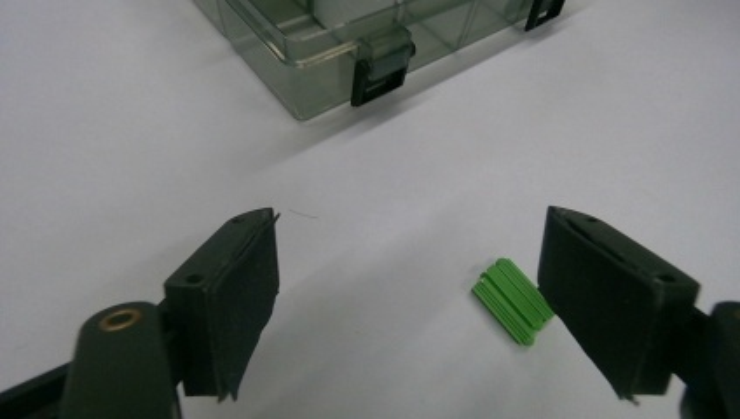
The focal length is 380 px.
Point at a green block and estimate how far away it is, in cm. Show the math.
Position in the image: (513, 302)
Endpoints: (486, 269), (538, 329)
Size in the image = √((538 − 486)² + (329 − 269)²) = 79 px
Real size ≈ 2.6 cm
Distance = focal length × real size / size in the image = 380 × 2.6 / 79 = 12.5 cm
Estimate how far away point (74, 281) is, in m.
0.121
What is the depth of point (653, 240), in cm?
15.3
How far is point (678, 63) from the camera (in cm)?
21.6
